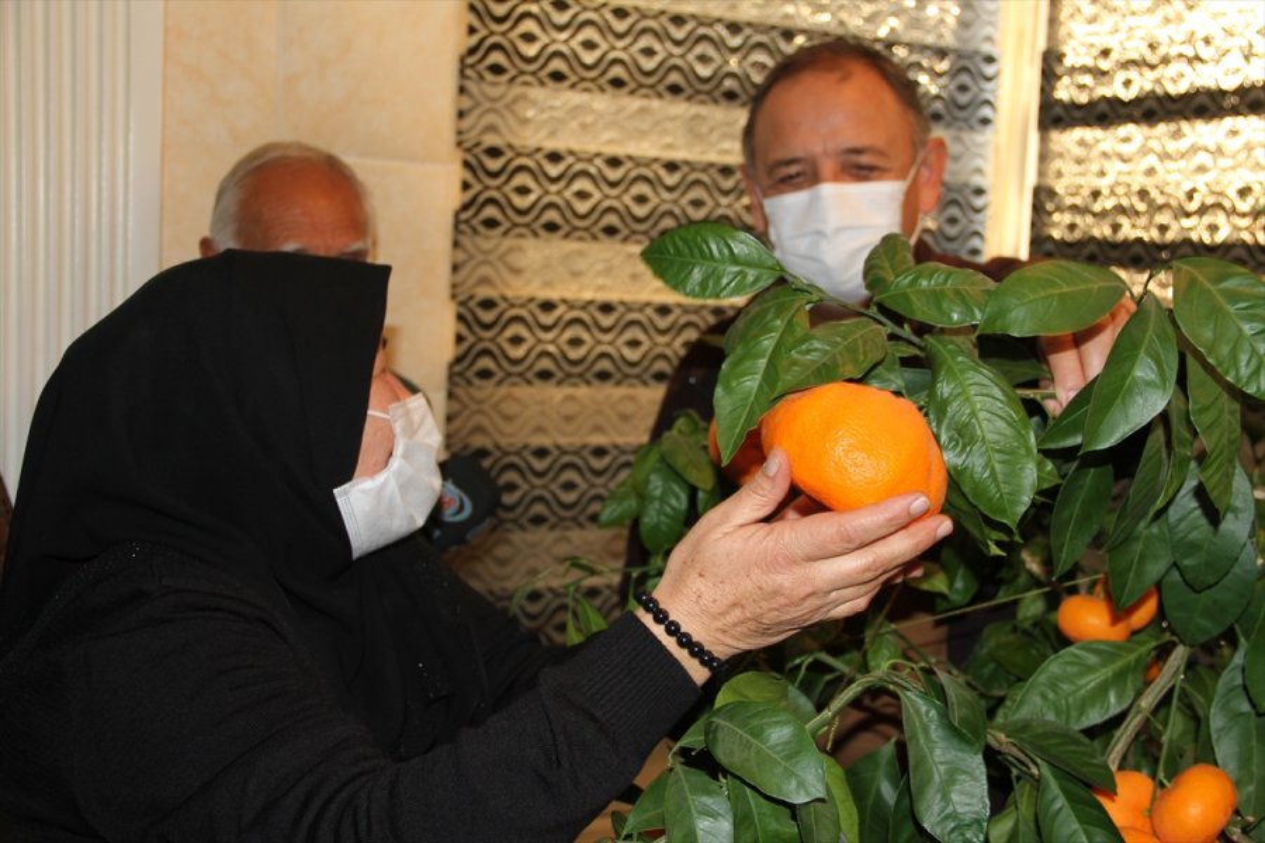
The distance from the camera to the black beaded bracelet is 1.09 m.
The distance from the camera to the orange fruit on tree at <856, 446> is 1.01 m.
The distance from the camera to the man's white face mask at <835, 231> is 1.71 m.
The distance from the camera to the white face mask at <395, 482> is 1.27 m.
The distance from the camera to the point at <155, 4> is 1.90 m.
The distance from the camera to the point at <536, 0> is 2.20 m.
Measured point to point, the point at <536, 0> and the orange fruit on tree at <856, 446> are 1.31 m apart.
